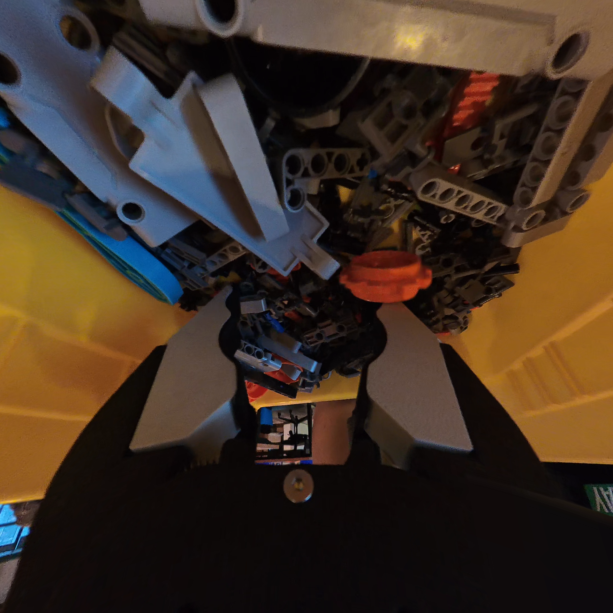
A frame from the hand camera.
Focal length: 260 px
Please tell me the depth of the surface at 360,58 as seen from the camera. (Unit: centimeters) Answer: 5.3 centimeters
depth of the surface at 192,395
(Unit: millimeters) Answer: 73 millimeters
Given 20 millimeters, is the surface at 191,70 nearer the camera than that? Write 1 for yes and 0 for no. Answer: 0
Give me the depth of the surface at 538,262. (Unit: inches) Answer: 4.6 inches
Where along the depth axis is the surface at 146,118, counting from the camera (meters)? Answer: 0.051 meters
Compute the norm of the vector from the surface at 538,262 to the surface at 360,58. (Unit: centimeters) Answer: 11.9 centimeters
